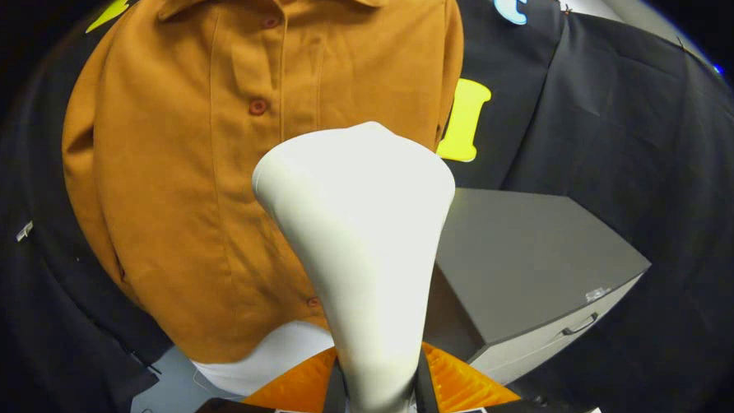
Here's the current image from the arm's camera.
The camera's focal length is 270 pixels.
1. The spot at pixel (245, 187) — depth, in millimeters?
197mm.
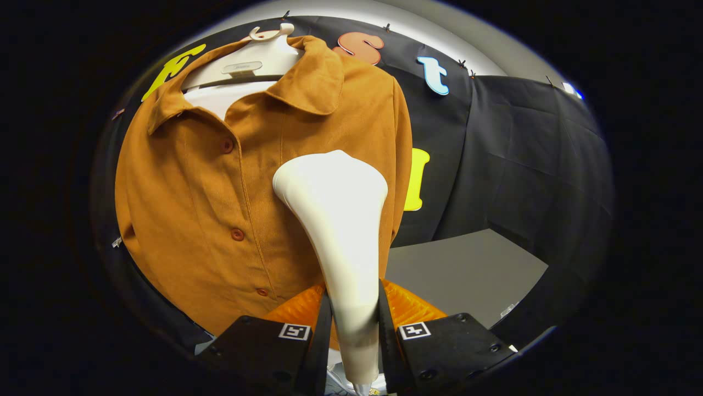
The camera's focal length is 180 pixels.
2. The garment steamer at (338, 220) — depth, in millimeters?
114mm.
